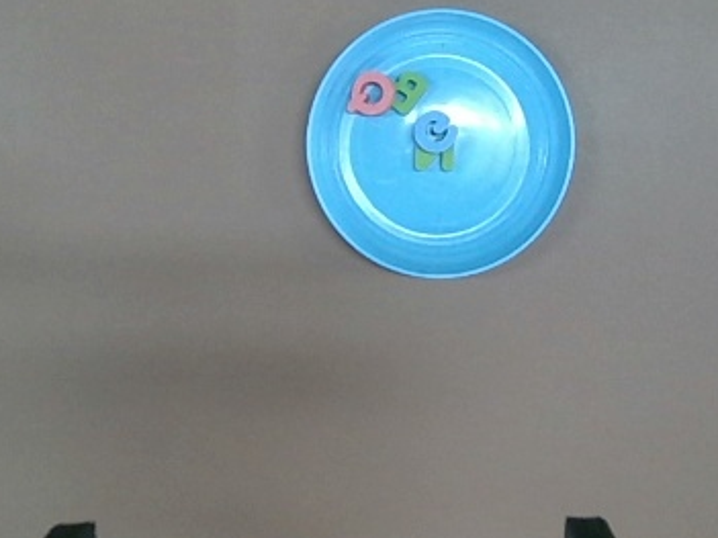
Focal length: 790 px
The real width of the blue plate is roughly 19.8 cm.
